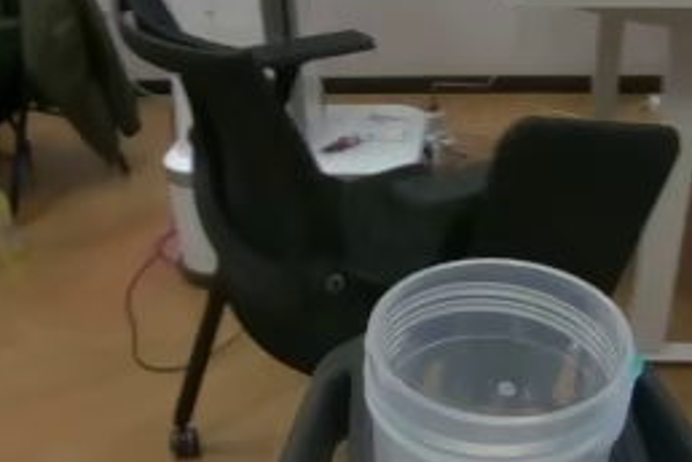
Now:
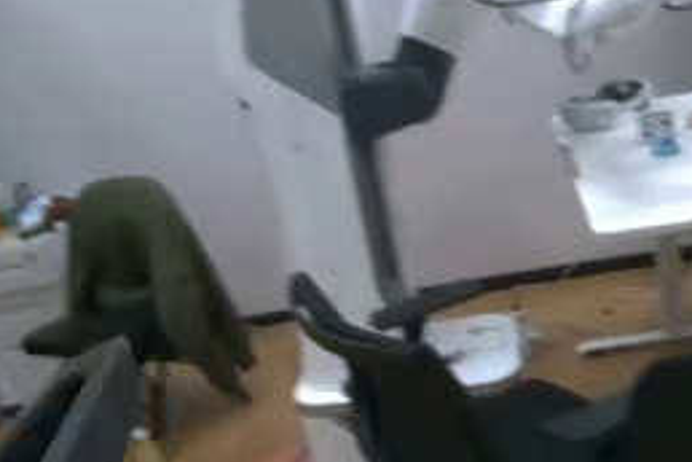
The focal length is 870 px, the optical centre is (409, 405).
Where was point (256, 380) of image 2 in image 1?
[136, 147]
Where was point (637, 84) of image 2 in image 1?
out of view
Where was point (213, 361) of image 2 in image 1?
[87, 116]
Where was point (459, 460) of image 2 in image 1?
[288, 218]
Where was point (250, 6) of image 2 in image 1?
out of view
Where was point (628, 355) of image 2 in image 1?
hidden
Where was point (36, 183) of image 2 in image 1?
out of view
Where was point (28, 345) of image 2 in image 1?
out of view
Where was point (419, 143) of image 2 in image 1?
out of view
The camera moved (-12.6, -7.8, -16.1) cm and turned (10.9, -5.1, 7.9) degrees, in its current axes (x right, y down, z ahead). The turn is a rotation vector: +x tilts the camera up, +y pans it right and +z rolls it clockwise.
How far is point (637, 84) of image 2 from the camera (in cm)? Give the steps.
Same point in image 1: out of view, so can't triangulate
Depth by eye ≈ 234.4 cm
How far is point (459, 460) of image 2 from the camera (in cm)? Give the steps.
Same point in image 1: (288, 218)
Lens distortion: small
With the camera's turn undone = (288, 218) rotated by (-10.9, 5.1, -7.9) degrees = (355, 399)
Shift in x = 355 - 459 = -104 px
Pixels from centre = 355 - 409 = -54 px
Depth = (focal length * move right - pixels from centre * move ahead) / shift = (870 * (-12.6) - (-54) * (-16.1)) / (-104) = (-10962 - 869.4) / (-104) = -11831.4 / (-104) = 113.8 cm
